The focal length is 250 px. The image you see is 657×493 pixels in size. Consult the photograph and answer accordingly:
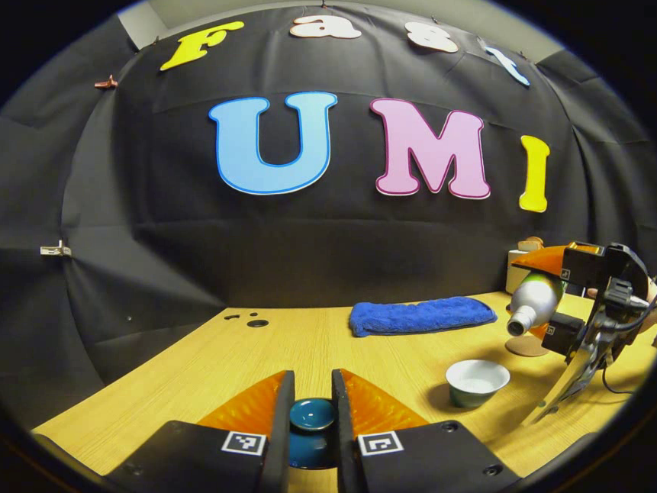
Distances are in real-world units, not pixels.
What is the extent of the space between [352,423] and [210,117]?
74.2 cm

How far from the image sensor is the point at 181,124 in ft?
1.714

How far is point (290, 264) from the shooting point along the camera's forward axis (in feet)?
2.229

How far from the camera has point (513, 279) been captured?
69.2 centimetres

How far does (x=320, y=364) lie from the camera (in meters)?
0.375

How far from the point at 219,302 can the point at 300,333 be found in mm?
325

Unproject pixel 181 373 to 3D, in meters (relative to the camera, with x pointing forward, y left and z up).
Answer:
(0.286, 0.228, -0.222)

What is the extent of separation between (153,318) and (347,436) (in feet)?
2.402

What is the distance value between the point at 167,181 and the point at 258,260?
0.371m

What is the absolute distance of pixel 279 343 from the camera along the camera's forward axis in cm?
47.3

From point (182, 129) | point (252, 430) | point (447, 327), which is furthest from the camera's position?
point (182, 129)

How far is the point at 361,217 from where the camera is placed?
0.653m

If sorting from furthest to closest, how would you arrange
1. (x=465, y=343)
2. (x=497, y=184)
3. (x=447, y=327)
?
(x=497, y=184), (x=447, y=327), (x=465, y=343)

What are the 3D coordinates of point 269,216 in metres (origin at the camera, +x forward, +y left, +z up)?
(0.632, 0.153, 0.091)

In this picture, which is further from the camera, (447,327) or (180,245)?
(180,245)

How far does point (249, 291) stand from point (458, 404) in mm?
635

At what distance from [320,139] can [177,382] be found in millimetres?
659

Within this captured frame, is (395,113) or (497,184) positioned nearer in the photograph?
(395,113)

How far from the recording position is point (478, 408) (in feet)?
0.623

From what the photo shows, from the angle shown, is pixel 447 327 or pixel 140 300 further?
pixel 140 300

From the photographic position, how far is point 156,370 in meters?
0.278

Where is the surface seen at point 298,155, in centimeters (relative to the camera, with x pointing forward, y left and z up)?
(58.7, 7.3, 26.4)

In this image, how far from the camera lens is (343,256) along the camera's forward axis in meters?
0.680
